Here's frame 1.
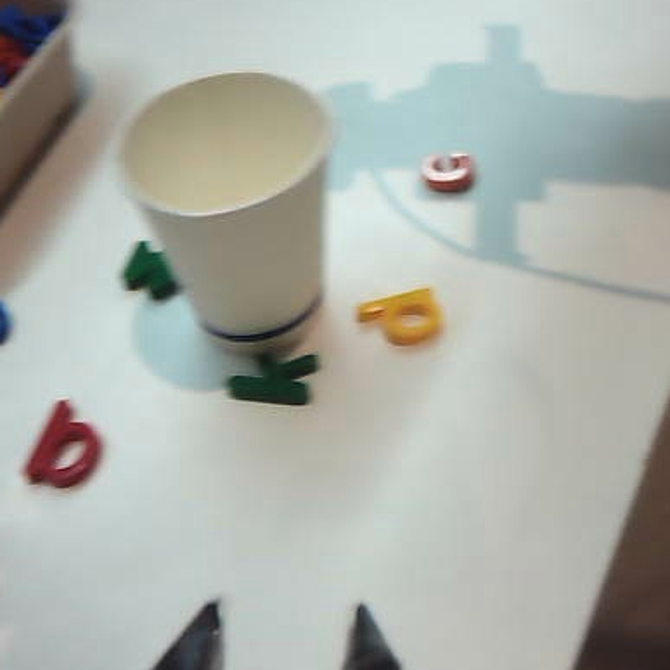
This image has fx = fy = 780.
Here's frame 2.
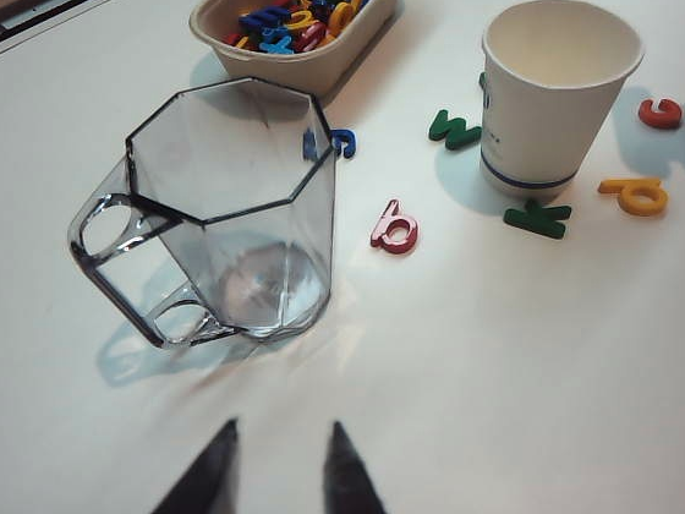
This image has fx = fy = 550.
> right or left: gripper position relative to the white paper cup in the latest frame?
left
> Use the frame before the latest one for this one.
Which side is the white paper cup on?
left
